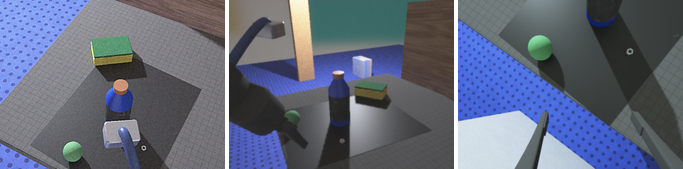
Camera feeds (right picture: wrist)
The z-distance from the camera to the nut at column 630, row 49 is 252 millimeters.
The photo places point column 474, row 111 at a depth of 1108 millimeters.
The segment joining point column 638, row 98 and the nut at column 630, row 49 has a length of 89 millimeters.
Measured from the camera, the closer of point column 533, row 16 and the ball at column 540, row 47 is the ball at column 540, row 47.
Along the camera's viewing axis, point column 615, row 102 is 247 millimeters out.
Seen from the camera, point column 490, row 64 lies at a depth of 1138 millimeters.
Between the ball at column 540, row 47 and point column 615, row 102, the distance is 160 millimeters.
